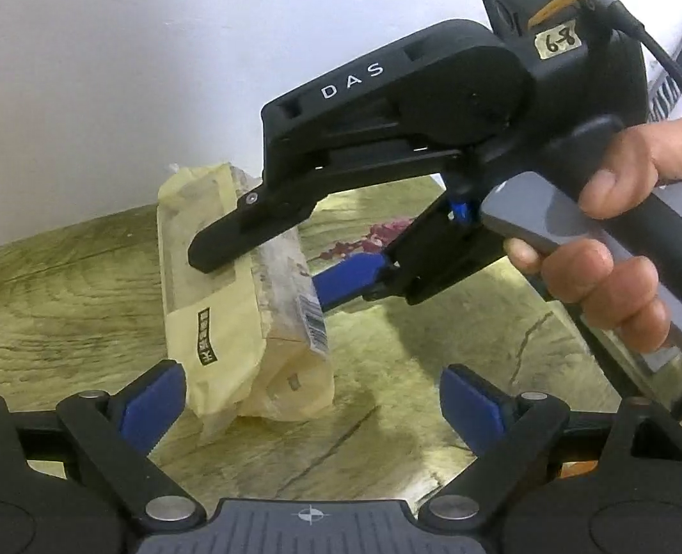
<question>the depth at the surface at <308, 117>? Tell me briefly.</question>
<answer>Along the camera's viewing axis, the surface at <308, 117> is 13.9 cm out.</answer>
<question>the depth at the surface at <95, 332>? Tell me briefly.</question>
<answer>Along the camera's viewing axis, the surface at <95, 332> is 20.7 cm out.</answer>
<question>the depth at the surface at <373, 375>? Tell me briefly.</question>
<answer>Along the camera's viewing axis, the surface at <373, 375> is 23.2 cm out.</answer>
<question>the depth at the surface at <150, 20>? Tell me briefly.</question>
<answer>Along the camera's viewing axis, the surface at <150, 20> is 18.1 cm out.</answer>
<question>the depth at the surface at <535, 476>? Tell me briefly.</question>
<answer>Along the camera's viewing axis, the surface at <535, 476> is 7.5 cm out.</answer>
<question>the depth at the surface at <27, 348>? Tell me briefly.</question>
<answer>Along the camera's viewing axis, the surface at <27, 348> is 19.1 cm out.</answer>
